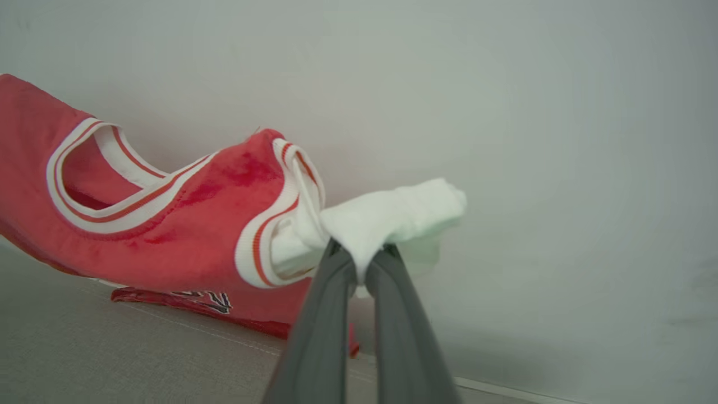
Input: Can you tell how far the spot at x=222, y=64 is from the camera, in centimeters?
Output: 22.9 centimeters
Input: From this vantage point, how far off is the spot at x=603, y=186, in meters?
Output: 0.239 meters
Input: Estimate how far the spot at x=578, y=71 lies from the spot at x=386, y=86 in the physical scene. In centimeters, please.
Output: 14.0 centimeters
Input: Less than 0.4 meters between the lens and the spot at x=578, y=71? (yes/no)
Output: yes
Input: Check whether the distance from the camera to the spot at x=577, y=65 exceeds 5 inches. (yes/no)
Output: yes
